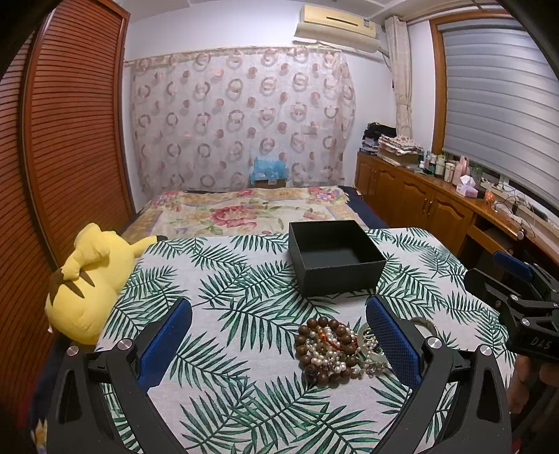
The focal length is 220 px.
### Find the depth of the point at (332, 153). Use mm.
I'd estimate 2089 millimetres.

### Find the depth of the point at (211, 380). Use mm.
I'd estimate 192 millimetres.

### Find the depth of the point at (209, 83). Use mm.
I'd estimate 1575 millimetres.

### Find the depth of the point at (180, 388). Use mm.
I'd estimate 177 millimetres.

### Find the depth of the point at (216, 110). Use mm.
I'd estimate 1734 millimetres.

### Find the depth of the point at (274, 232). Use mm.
I'd estimate 1046 millimetres.

